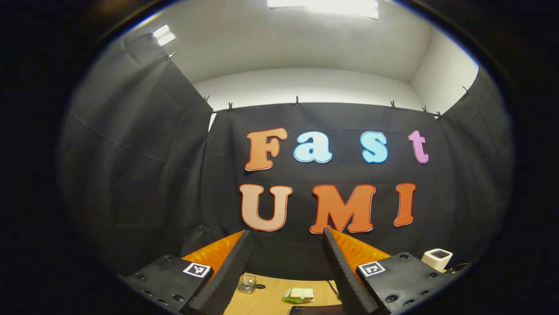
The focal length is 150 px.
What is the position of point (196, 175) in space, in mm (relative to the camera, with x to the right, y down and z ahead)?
(-596, 139, 964)

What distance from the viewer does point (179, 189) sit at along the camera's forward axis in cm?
77.8

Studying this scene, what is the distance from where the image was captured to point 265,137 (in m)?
1.072

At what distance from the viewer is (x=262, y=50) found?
6.401 ft

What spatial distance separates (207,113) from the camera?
129.4 centimetres

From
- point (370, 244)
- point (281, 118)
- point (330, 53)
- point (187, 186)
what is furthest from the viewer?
point (330, 53)

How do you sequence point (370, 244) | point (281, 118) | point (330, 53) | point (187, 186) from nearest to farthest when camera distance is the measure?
1. point (370, 244)
2. point (187, 186)
3. point (281, 118)
4. point (330, 53)

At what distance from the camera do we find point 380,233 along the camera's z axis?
0.605m

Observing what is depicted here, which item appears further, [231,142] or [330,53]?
[330,53]

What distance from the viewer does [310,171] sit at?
875mm

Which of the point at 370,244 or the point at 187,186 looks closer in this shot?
the point at 370,244

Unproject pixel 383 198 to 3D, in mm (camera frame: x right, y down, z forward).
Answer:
(587, 259, 685)

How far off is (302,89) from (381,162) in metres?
1.793

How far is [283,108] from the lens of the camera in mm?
1187

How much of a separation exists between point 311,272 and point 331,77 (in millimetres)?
2829

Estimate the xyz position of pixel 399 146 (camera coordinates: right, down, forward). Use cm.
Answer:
(79.8, -9.4, 78.1)

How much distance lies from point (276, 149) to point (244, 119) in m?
0.475

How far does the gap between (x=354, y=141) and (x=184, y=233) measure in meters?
1.257

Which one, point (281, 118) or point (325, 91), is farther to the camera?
point (325, 91)

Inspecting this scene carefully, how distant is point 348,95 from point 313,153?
5.292ft

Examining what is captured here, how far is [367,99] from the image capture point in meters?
1.806

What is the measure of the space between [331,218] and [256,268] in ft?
1.893

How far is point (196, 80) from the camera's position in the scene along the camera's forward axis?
2.515 m
